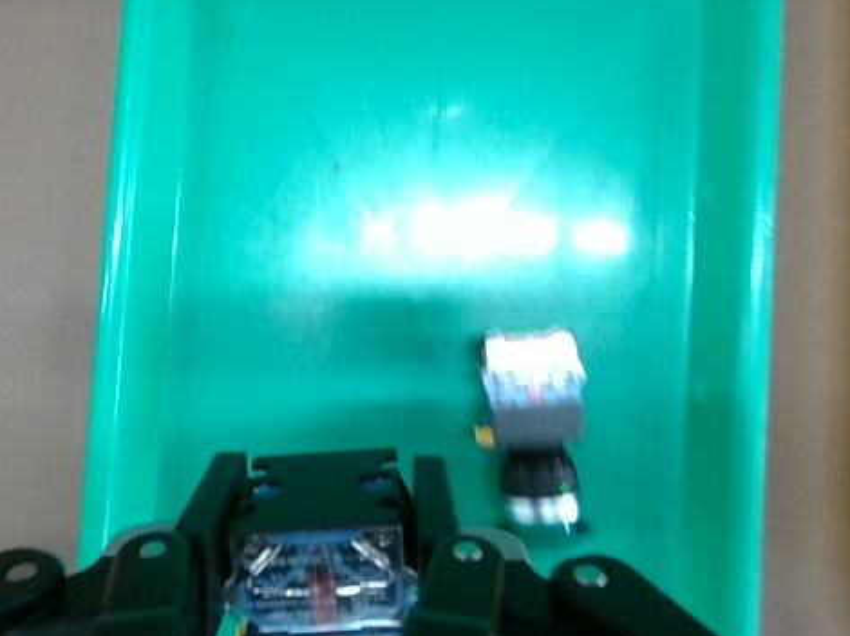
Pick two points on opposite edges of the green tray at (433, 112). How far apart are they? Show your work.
Actual span ≈ 25.0 cm
Edge pixels: (107, 226), (771, 275)
Span in the image = √((771 − 107)² + (275 − 226)²) = 666 px
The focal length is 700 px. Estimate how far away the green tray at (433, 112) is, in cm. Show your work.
Distance = focal length × actual span ÷ span in the image = 700 × 25.0 ÷ 666 = 26.3 cm
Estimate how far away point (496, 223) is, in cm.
28.5
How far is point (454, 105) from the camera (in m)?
0.289
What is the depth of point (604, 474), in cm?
27.7
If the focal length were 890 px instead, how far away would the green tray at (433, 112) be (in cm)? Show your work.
Distance = focal length × actual span ÷ span in the image = 890 × 25.0 ÷ 666 = 33.4 cm
